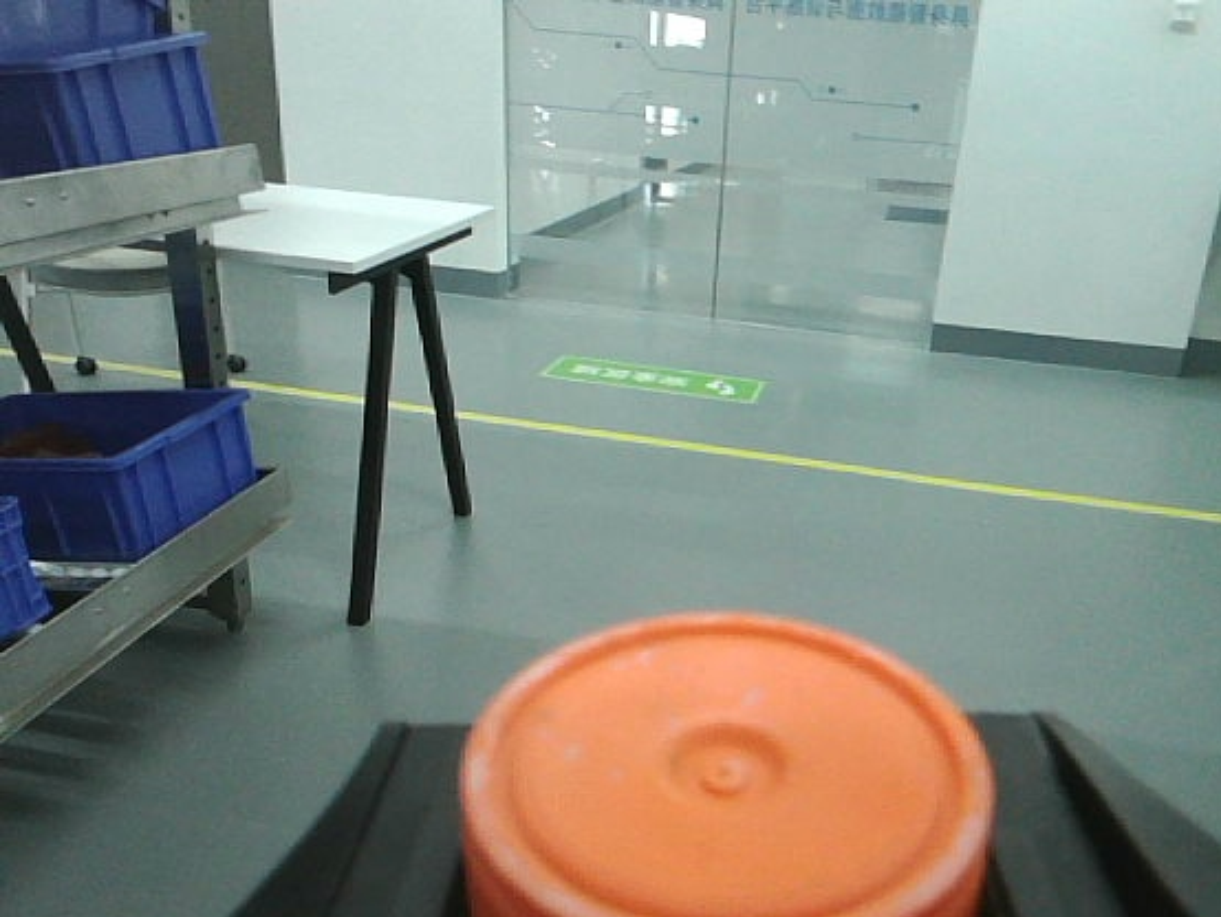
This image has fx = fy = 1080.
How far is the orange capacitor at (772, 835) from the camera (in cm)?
8.2
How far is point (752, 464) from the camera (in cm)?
311.7
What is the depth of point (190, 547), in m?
1.69
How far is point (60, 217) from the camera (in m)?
1.35
